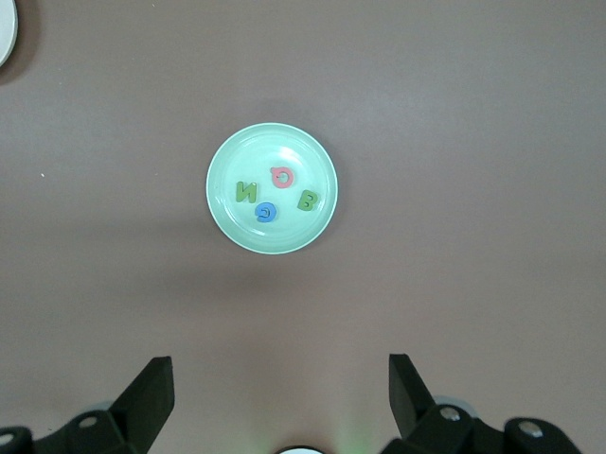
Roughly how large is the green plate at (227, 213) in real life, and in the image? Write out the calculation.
Actual size ≈ 20.0 cm
Opposite edges: (205, 188), (338, 188)
Size in pixels = 338 − 205 = 133 px
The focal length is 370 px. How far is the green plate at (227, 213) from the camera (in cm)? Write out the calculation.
Distance = focal length × actual size / size in pixels = 370 × 20.0 / 133 = 55.6 cm
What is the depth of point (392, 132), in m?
0.56
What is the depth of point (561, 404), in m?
0.64
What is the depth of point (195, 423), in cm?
65.7
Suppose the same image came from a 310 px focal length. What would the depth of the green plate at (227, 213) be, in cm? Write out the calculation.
Distance = focal length × actual size / size in pixels = 310 × 20.0 / 133 = 46.6 cm
